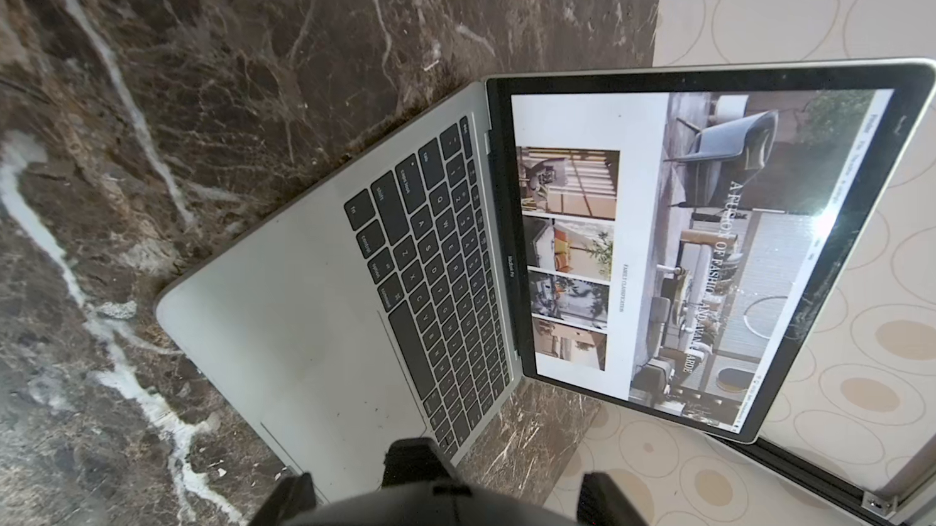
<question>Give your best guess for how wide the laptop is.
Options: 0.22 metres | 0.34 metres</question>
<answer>0.34 metres</answer>
